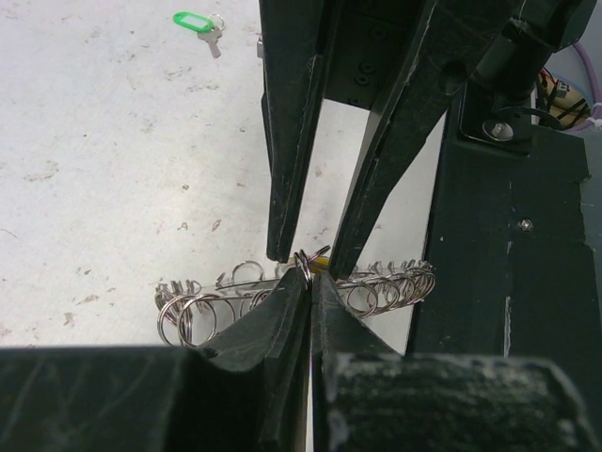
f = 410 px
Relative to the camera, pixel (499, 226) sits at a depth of 327mm.
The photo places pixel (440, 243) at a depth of 315mm.
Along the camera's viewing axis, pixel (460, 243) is 316mm out.
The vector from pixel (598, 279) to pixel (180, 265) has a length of 321mm.
